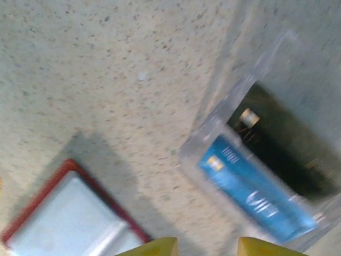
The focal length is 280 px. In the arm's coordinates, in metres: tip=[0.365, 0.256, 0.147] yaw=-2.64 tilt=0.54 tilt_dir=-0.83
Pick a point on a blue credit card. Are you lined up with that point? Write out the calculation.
Blue credit card: pixel (259, 191)
Where the gripper would land: (230, 201)
Error right in the image ≈ 0.022 m
Error up in the image ≈ 0.011 m
Image right, in the arm's axes = (cos(yaw), sin(yaw)) = (cos(-2.64), sin(-2.64)) = (-0.877, -0.481)
Image up, in the arm's axes = (-sin(yaw), cos(yaw)) = (0.481, -0.877)
Move = error right × image right + error up × image up = 0.022 × (-0.877, -0.481) + 0.011 × (0.481, -0.877) = (-0.014, -0.020) m
Target = tip + move = (0.365, 0.256) + (-0.014, -0.020) = (0.351, 0.236) m
Distance to move = √((-0.014)² + (-0.020)²) = 0.024 m
Lined up (within 0.02 m)? 0.024 ≥ 0.02, so no
